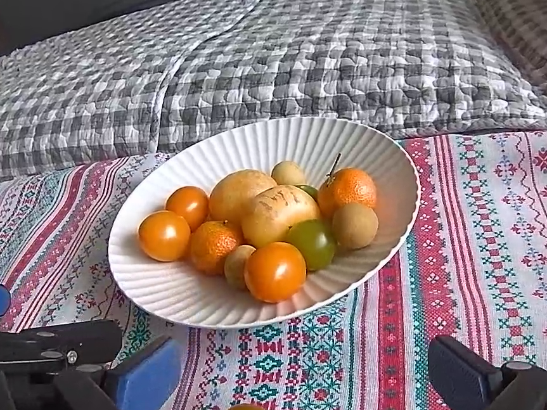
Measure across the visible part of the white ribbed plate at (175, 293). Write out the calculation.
Actual span ≈ 20.7 cm
Opposite edges: (110, 267), (417, 178)
Apparent span = √((417 − 110)² + (267 − 178)²) = 320 px
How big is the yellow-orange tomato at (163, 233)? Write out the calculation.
Actual span ≈ 3.3 cm
Opposite edges: (155, 259), (171, 211)
Apparent span = √((171 − 155)² + (259 − 211)²) = 51 px
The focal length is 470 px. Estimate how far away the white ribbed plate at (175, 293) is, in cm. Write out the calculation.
Depth = focal length × actual span / apparent span = 470 × 20.7 / 320 = 30.4 cm
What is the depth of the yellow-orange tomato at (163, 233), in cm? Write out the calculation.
Depth = focal length × actual span / apparent span = 470 × 3.3 / 51 = 30.4 cm
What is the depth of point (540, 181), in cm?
32.6
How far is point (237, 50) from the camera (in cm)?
49.9
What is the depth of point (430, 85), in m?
0.392
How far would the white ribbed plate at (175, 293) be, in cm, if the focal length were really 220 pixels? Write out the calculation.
Depth = focal length × actual span / apparent span = 220 × 20.7 / 320 = 14.2 cm
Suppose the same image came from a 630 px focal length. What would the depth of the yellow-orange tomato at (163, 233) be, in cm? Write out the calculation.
Depth = focal length × actual span / apparent span = 630 × 3.3 / 51 = 40.8 cm
